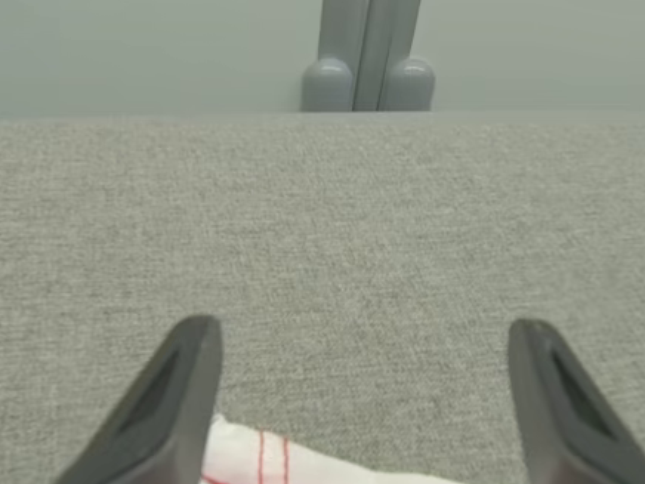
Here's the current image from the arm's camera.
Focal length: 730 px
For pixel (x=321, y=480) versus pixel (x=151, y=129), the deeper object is pixel (x=151, y=129).
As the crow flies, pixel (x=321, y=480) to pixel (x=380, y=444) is 23 millimetres.
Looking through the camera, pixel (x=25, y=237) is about 197 millimetres away.
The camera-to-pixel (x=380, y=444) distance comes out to 153 millimetres.
